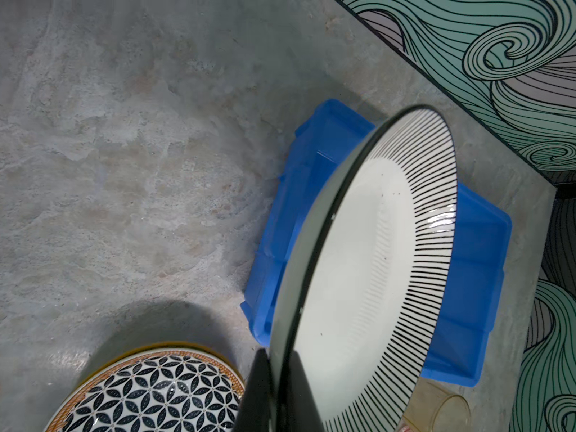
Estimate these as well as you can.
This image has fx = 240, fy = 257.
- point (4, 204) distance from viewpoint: 22 cm
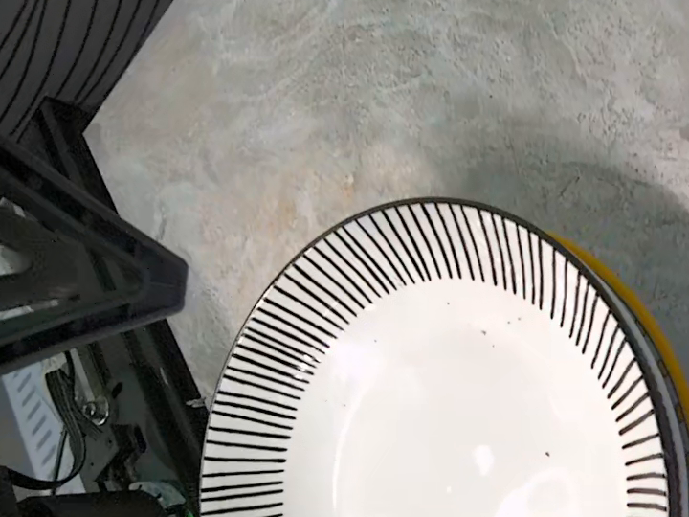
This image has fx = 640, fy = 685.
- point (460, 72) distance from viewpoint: 32 cm
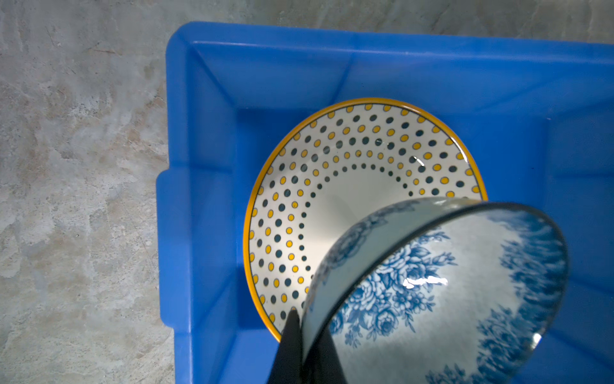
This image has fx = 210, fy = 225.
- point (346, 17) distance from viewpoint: 22 cm
